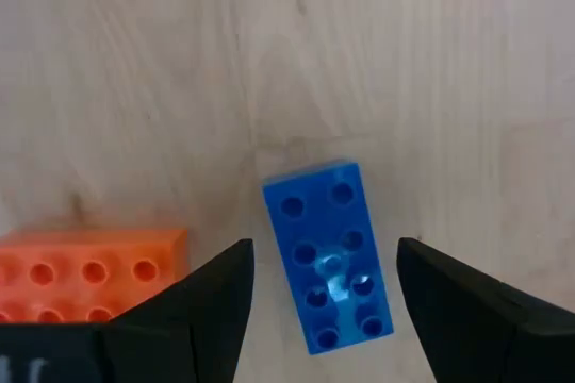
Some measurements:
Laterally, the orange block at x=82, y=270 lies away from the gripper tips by 0.075m to the left.
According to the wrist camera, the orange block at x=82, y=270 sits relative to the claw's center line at 0.004m down.
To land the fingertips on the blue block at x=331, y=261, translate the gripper 0.003m to the right, 0.006m down and 0.004m forward.
